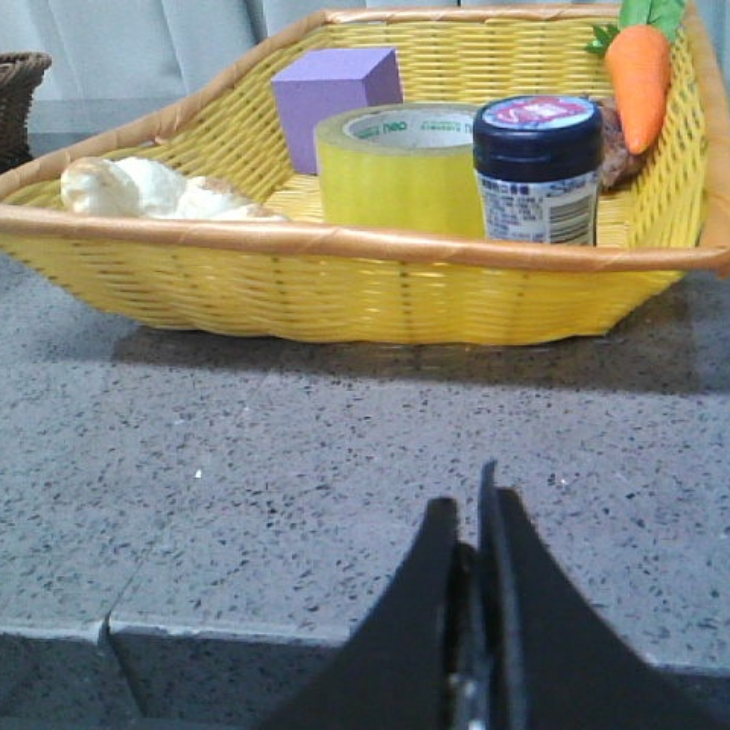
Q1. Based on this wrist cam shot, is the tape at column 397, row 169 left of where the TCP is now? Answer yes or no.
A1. yes

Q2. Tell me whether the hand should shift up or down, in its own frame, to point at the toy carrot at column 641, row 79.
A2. up

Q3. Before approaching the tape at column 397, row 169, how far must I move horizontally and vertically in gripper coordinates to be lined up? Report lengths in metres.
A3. left: 0.032; up: 0.029

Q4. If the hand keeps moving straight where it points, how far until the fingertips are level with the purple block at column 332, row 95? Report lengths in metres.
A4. 0.367

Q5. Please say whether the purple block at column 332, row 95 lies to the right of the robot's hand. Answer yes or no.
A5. no

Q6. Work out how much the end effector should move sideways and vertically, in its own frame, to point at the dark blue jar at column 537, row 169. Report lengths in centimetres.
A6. right: 2.3; up: 3.7

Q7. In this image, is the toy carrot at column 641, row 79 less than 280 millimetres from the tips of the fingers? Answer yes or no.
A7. no

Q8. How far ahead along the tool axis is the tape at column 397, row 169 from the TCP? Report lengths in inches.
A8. 9.3

